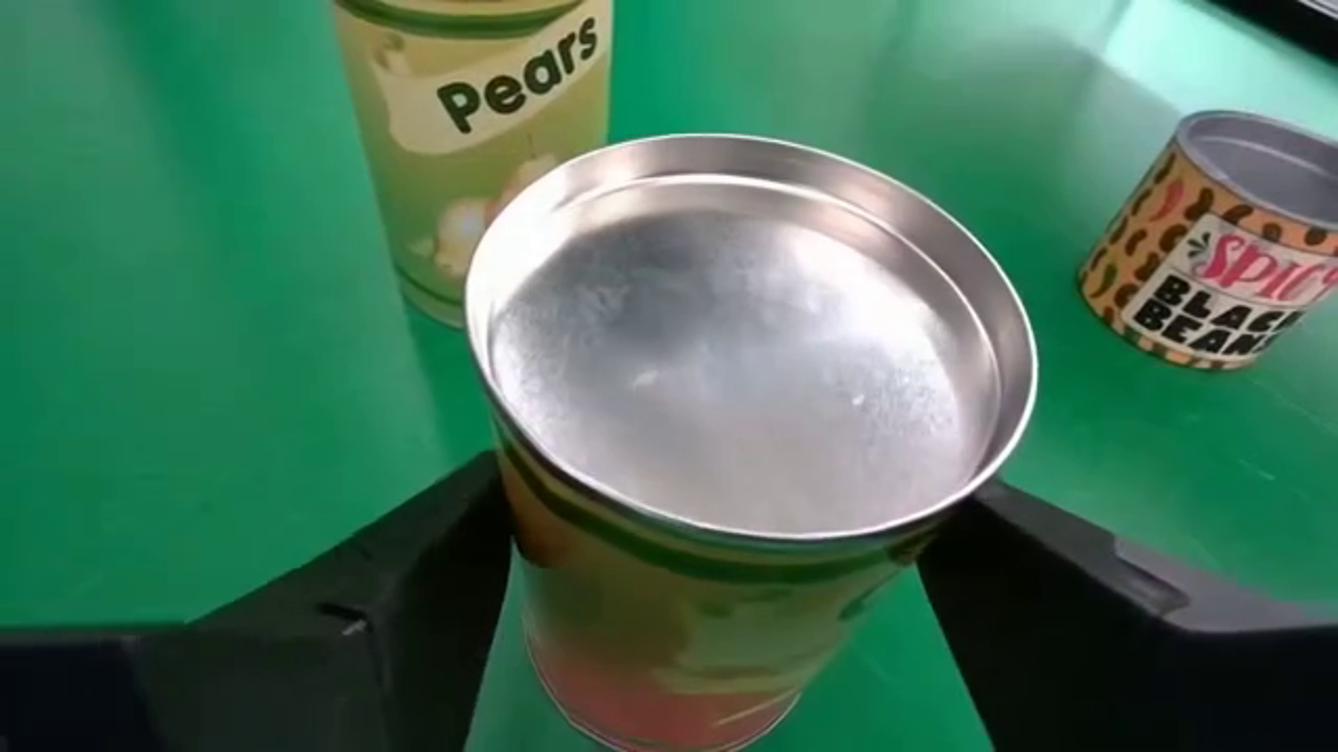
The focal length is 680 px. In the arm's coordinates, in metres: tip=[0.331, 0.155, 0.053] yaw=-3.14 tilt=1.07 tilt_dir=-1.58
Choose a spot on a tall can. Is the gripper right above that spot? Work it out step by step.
Tall can: pixel (749, 435)
Spot straight below the gripper: (731, 490)
Error right in the picture ≈ -0.001 m
Error up in the picture ≈ -0.008 m (measured in the arm's xy plane; from this camera angle, the point appears above the landing spot)
Picture right, in the arm's axes = (cos(yaw), sin(yaw)) = (cos(-3.14), sin(-3.14)) = (-1.000, -0.002)
Picture up, in the arm's axes = (-sin(yaw), cos(yaw)) = (0.002, -1.000)
Move = error right × picture right + error up × picture up = -0.001 × (-1.000, -0.002) + (-0.008) × (0.002, -1.000) = (0.001, 0.008) m
Target = tip + move = (0.331, 0.155) + (0.001, 0.008) = (0.332, 0.163) m
Distance to move = √(0.001² + 0.008²) = 0.008 m
Lined up (within 0.02 m)? 0.008 < 0.02, so yes
